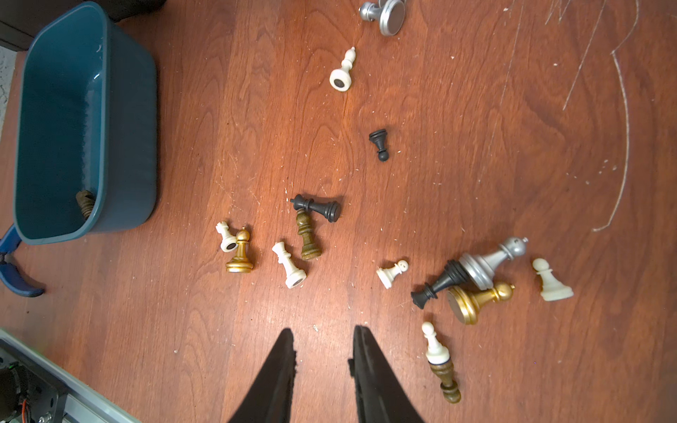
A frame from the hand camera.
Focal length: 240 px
Query: Forward gap along the tool axis between gripper tips and the teal storage box at 120,147, in inches? Format: JSON
Result: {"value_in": 7.1}
Query: How far to the left or right of where the gripper is pointing is the teal storage box at 120,147, in inches? Format: JSON Count right as positive.
Result: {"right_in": -8.5}
Query: To line the tool tip up with the teal storage box at 120,147, do you move up or down in the image? Format: JSON
Result: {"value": "up"}
